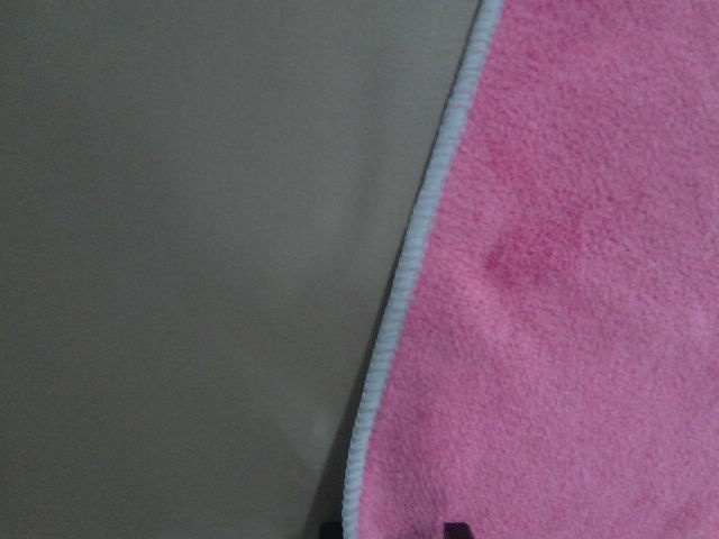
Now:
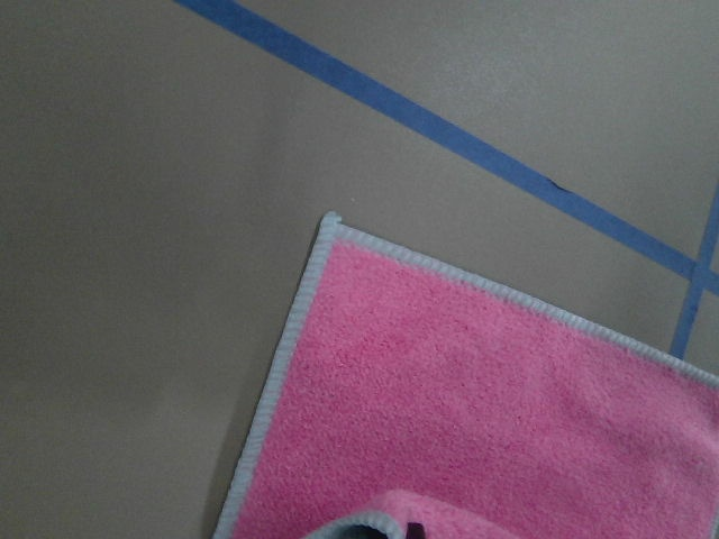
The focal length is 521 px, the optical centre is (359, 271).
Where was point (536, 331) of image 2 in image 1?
out of view
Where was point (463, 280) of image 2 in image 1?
out of view
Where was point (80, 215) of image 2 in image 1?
out of view
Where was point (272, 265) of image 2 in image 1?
out of view
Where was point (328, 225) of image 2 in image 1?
out of view
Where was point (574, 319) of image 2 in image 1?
out of view
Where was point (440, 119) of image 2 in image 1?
out of view
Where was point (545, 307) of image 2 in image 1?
out of view
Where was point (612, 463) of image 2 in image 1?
out of view
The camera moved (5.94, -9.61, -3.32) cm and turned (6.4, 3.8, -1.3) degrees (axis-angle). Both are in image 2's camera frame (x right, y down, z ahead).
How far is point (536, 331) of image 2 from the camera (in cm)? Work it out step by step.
Same point in image 1: out of view, so can't triangulate
Estimated depth ≈ 22.8 cm
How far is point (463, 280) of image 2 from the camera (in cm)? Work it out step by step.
Same point in image 1: out of view, so can't triangulate
Estimated depth ≈ 21.6 cm
